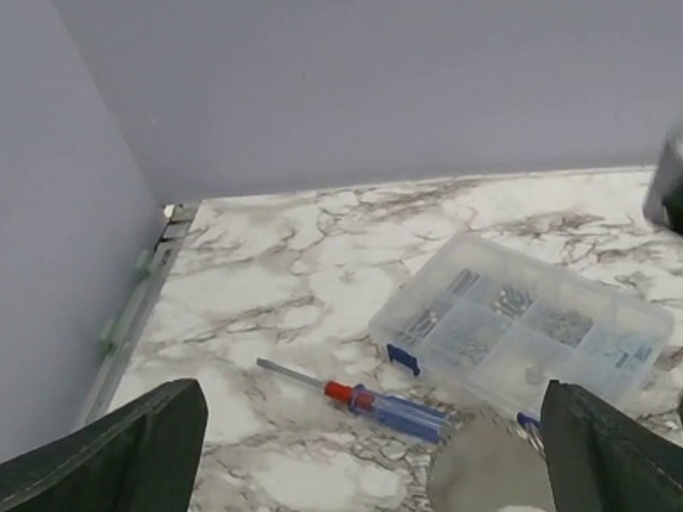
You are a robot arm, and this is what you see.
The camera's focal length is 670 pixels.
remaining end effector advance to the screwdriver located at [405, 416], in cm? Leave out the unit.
18.2
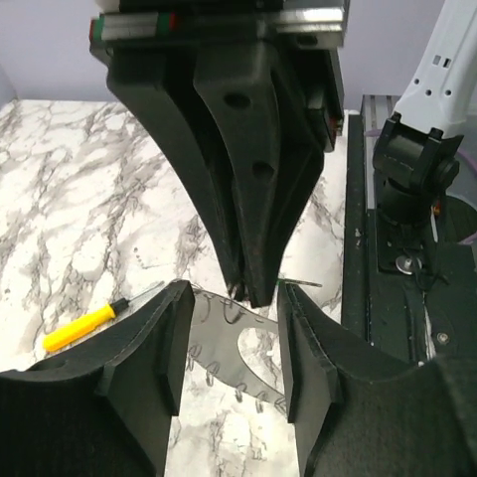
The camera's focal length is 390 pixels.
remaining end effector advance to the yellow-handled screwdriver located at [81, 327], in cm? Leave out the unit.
12.7
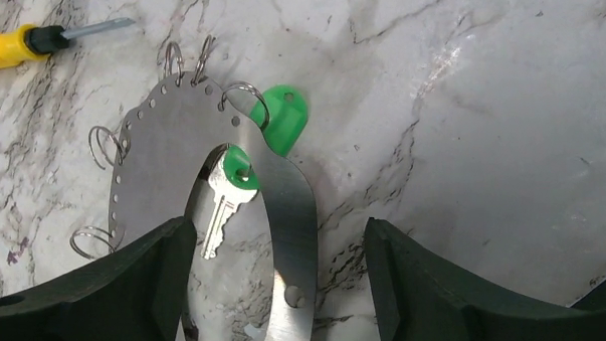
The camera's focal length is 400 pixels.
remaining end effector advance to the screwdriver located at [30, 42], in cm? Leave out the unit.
10.5
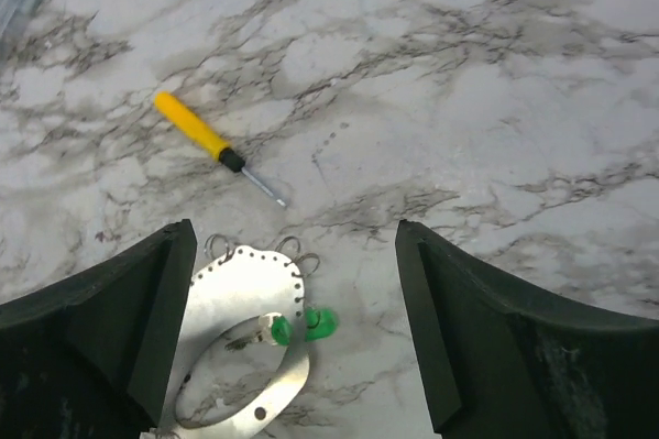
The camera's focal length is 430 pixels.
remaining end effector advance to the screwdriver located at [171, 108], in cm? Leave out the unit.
19.1
